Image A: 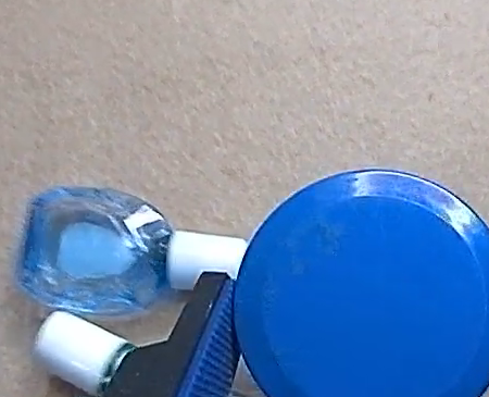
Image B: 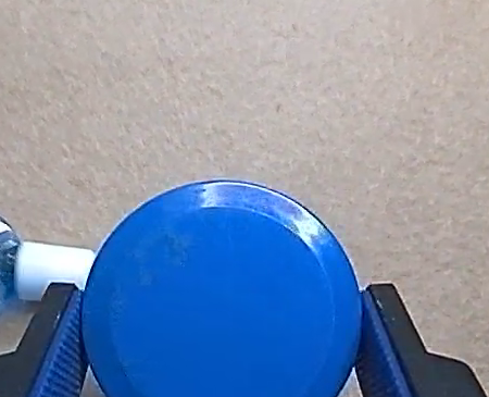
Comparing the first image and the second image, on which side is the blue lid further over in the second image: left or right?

left

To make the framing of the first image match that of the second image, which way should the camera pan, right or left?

right

